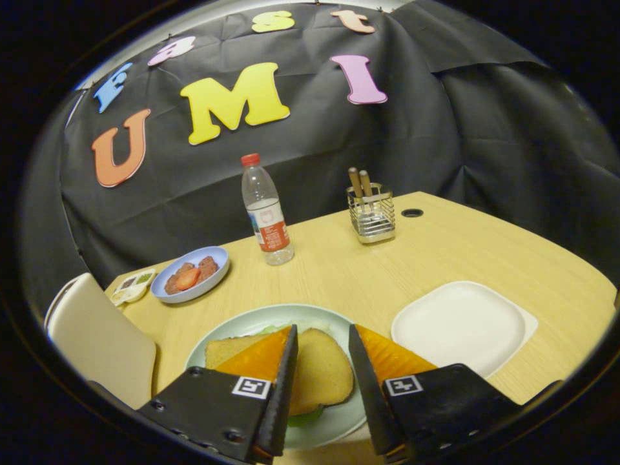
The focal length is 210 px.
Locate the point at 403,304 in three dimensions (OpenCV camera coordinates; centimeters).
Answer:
(11.1, 10.0, 21.7)

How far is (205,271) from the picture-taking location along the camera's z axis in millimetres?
383

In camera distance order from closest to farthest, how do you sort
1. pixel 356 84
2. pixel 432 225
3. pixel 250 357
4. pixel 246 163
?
pixel 250 357, pixel 246 163, pixel 432 225, pixel 356 84

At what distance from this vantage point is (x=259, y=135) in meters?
0.59

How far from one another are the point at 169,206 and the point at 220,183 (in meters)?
0.21

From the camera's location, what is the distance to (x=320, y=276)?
325 millimetres

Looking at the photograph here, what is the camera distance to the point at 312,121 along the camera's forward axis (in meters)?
0.60

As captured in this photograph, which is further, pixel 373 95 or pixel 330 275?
pixel 373 95

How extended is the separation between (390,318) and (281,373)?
0.17 m

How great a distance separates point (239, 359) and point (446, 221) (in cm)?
46.8

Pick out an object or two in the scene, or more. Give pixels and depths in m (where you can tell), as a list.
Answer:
- pale green round plate (245, 321): 0.215 m
- white square tray (462, 326): 0.148 m
- small sauce dish (132, 285)
- white toaster (100, 339)
- water bottle (265, 210)

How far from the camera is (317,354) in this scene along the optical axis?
0.13m

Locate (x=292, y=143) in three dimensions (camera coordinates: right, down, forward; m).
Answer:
(-0.063, -0.332, 0.615)

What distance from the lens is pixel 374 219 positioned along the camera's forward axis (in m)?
0.37

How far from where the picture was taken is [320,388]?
102 millimetres

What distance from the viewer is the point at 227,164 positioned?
1.964 feet

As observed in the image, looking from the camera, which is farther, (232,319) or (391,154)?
(391,154)

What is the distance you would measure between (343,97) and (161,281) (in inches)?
32.77
